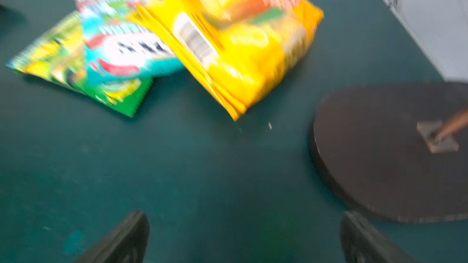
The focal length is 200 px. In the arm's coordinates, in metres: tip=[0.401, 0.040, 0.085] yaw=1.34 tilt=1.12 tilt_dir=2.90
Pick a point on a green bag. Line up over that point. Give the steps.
Green bag: at (71, 64)
Going straight down, the gripper lands at: (238, 244)
Error right in the picture ≈ -0.193 m
Error up in the picture ≈ 0.158 m
Picture right, in the arm's axes = (cos(yaw), sin(yaw)) = (cos(1.34), sin(1.34)) = (0.229, 0.973)
Picture up, in the arm's axes = (-sin(yaw), cos(yaw)) = (-0.973, 0.229)
Move = error right × picture right + error up × picture up = -0.193 × (0.229, 0.973) + 0.158 × (-0.973, 0.229) = (-0.198, -0.152) m
New position = tip + move = (0.401, 0.040) + (-0.198, -0.152) = (0.203, -0.112) m
Length of the move = √((-0.198)² + (-0.152)²) = 0.250 m
Lined up to begin with (within 0.02 m)? 0.250 ≥ 0.02, so no
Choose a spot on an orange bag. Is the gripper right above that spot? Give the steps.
Orange bag: at (241, 52)
Going straight down, the gripper lands at: (238, 244)
Error right in the picture ≈ 0.000 m
Error up in the picture ≈ 0.135 m
Picture right, in the arm's axes = (cos(yaw), sin(yaw)) = (cos(1.34), sin(1.34)) = (0.229, 0.973)
Picture up, in the arm's axes = (-sin(yaw), cos(yaw)) = (-0.973, 0.229)
Move = error right × picture right + error up × picture up = 0.000 × (0.229, 0.973) + 0.135 × (-0.973, 0.229) = (-0.131, 0.031) m
New position = tip + move = (0.401, 0.040) + (-0.131, 0.031) = (0.270, 0.071) m
Length of the move = √((-0.131)² + 0.031²) = 0.135 m
Lined up (within 0.02 m)? 0.135 ≥ 0.02, so no
